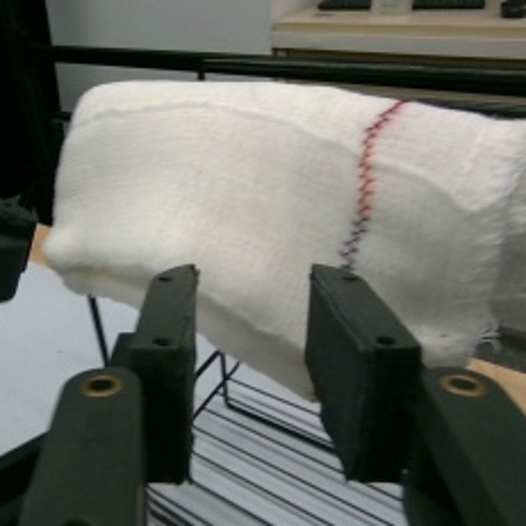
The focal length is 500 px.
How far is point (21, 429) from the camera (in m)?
0.396
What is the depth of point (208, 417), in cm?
39.5
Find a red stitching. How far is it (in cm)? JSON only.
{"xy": [367, 181], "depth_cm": 12.9}
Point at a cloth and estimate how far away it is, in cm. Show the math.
Pixel: (253, 181)
Edges: (273, 376), (321, 86)
Span in the image = √((321 - 273)² + (376 - 86)²) = 294 px
Physical span ≈ 8.5 cm
Distance = focal length × physical span / span in the image = 500 × 8.5 / 294 = 14.5 cm
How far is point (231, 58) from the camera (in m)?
1.121
